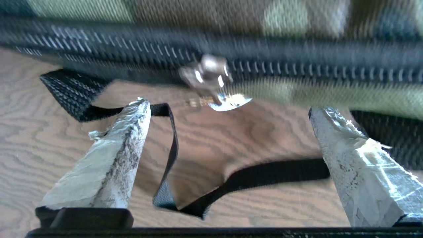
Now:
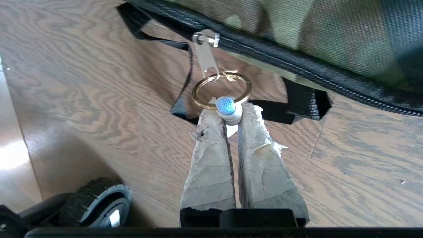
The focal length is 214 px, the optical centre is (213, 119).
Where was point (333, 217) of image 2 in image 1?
out of view
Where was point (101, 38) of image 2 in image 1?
[56, 138]
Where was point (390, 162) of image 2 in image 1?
out of view
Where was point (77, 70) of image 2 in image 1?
[30, 185]
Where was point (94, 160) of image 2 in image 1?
out of view
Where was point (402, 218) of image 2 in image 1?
out of view
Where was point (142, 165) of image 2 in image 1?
out of view
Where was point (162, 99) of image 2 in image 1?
[149, 197]
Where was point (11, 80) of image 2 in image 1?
out of view
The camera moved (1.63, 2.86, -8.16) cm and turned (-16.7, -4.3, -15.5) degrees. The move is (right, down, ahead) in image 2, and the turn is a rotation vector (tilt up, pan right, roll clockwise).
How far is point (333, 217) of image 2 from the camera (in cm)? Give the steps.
In image 1: out of view, so can't triangulate
Estimated depth ≈ 31.6 cm
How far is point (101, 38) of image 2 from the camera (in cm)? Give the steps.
In image 1: (56, 138)
Lens distortion: small
Without the rotation = (56, 138) rotated by (16.7, 4.3, 15.5) degrees = (82, 35)
Shift in x = 82 − 101 = -19 px
Pixels from centre = 82 − 213 = -131 px
Depth = (focal length × move right − pixels from centre × move ahead) ÷ shift = (214 × 1.63 − (-131) × (-8.16)) ÷ (-19) = (348.82 − 1068.96) ÷ (-19) = -720.14 ÷ (-19) = 37.9 cm
